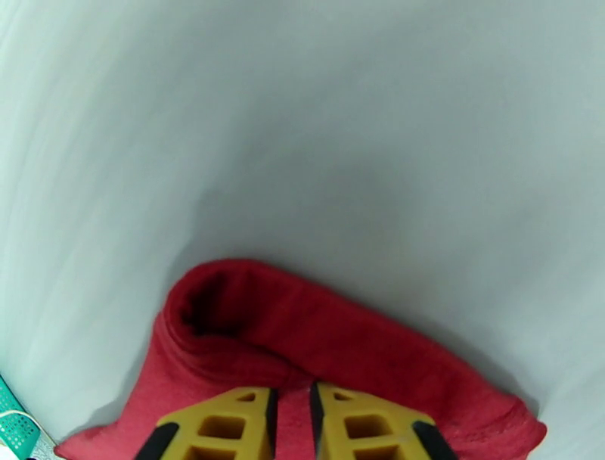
For alignment with the garment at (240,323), how much vertical motion in the tool frame does the gripper need, in mm?
Answer: Up 26 millimetres.
